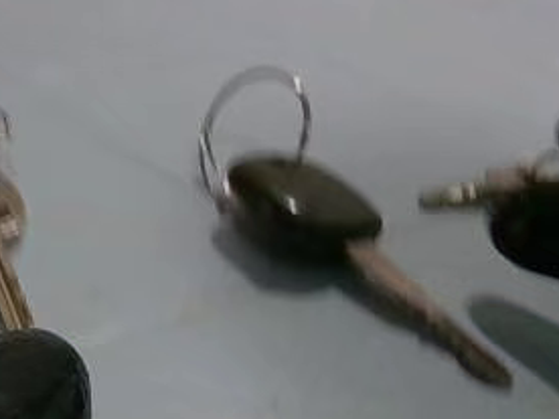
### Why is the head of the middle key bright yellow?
The head of the middle key isn't bright yellow; it's dark, close to black.

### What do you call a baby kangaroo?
A joey

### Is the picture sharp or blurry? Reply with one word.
Blurry

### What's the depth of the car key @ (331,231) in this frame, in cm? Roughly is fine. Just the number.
18

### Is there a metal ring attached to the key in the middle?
Yes, there is.

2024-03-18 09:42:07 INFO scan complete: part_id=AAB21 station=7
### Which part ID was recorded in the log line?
AAB21

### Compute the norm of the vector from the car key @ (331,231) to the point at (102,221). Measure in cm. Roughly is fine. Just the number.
5

